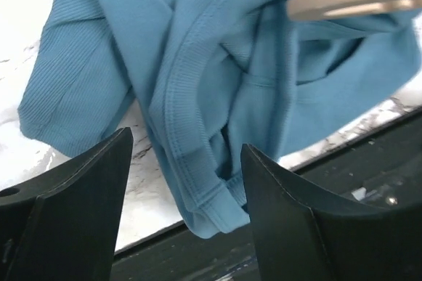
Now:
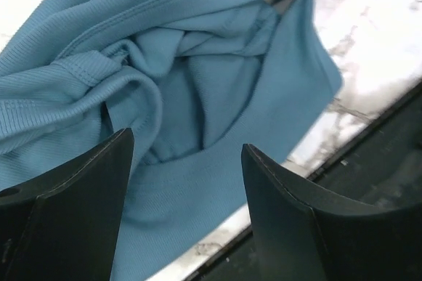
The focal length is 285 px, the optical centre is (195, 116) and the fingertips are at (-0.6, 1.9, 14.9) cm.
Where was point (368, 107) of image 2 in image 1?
[408, 101]
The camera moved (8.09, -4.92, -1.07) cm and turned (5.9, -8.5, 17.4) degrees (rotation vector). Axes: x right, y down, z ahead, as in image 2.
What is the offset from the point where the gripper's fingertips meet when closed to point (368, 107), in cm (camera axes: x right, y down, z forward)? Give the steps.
Match in image 1: (408, 101)
Lens distortion: small
With the camera's turn undone = (408, 101) rotated by (-5.9, 8.5, -17.4) degrees = (466, 52)
Shift in x = 466 - 368 = 98 px
Pixels from centre = 466 - 195 = 271 px
Depth = (focal length * move right - pixels from centre * move ahead) / shift = (285 * 8.09 - 271 * (-1.07)) / 98 = (2305.65 - (-289.97)) / 98 = 2595.62 / 98 = 26.5 cm
Right of the camera = (x - centre x) * depth / focal length = (368 - 195) * 26.5 / 285 = 16.1 cm
Down from the camera = (y - centre y) * depth / focal length = (107 - 116) * 26.5 / 285 = -0.8 cm
From the fingertips = (right, down, depth) - fingertips = (16.1, -0.8, 26.5) - (-0.6, 1.9, 14.9) = (16.7, -2.7, 11.6) cm
Would closing now pinch that exact spot? no
